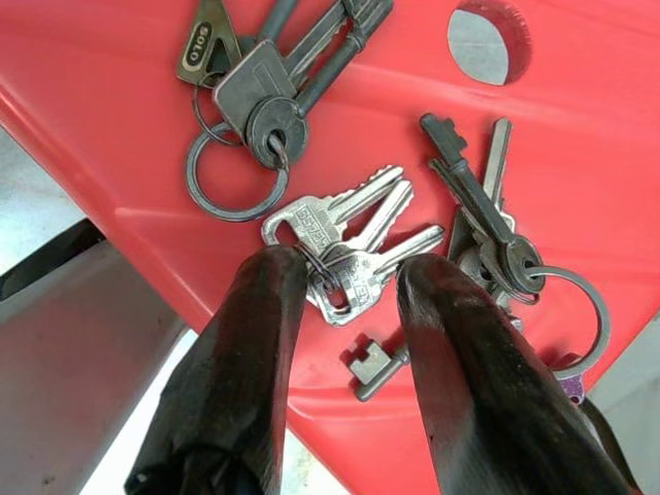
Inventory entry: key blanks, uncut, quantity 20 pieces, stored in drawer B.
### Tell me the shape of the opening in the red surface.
It is roughly round.

### How far does the camera sit from the single small key at pixel [373, 367], in inches? Reply in plain English.
Roughly 5.0in from the viewpoint.

### Please report the distance between the lens and point [391, 50]. Answer in inches. Reply in plain English.
4.8in or so.

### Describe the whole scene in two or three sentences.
Bunches of silver and darker metal keys are spread over a red surface that has an opening near the top right. Two dark gripper fingers come in from the bottom, close to a group of silver keys in the middle. Pale and grey areas show beyond the edges of the red surface.

### Give me the range from the camera to point [389, 163]. Answer in inches. Reply in plain English.
Estimated at 5.0in.

### How far from point [37, 158] is the single small key at pixel [373, 367], in inches? Reply in plain English.
Roughly 4.1in.

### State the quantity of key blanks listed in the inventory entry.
20 pieces

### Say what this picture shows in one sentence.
Several bunches of metal keys lie on a red surface, with two dark gripper fingers reaching in over them.

